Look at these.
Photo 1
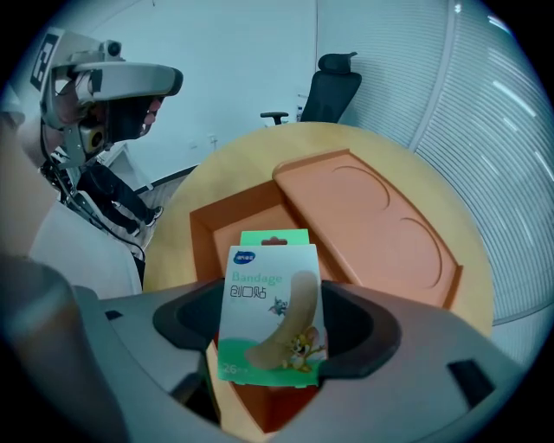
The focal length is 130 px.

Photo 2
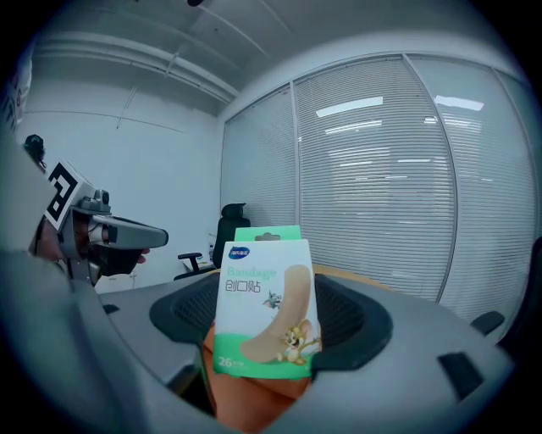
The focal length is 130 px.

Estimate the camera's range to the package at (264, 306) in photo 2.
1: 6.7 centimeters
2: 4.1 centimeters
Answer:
1
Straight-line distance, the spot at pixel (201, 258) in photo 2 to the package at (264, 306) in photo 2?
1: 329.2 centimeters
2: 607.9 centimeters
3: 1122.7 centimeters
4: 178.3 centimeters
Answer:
4
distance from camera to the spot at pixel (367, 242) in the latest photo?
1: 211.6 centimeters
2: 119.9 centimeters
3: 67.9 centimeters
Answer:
3
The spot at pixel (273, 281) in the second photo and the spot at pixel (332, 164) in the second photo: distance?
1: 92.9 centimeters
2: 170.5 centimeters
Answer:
1
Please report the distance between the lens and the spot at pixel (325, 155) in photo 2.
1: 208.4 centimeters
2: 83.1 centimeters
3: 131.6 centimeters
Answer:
2
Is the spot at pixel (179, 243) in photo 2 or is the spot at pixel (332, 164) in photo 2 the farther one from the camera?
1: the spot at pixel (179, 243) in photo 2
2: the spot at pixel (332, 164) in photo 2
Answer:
1
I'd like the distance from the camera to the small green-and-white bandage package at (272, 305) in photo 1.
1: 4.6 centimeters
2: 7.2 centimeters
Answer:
2
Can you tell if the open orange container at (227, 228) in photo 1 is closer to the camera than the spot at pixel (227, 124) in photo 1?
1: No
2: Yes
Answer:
2
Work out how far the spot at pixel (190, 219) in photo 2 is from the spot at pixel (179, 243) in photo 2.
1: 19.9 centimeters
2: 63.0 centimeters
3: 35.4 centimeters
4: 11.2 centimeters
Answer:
3
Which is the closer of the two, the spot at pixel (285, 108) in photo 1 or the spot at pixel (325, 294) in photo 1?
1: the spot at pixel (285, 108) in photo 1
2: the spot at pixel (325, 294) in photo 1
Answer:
2
